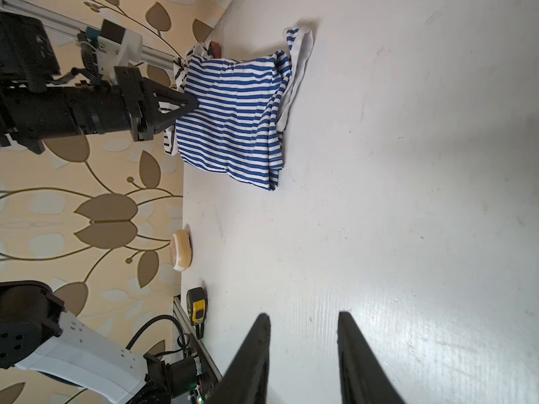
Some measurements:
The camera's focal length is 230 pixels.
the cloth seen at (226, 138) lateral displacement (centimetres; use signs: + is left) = 12
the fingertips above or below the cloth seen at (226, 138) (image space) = below
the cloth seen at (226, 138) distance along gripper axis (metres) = 0.30
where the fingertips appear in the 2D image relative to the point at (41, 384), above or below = above
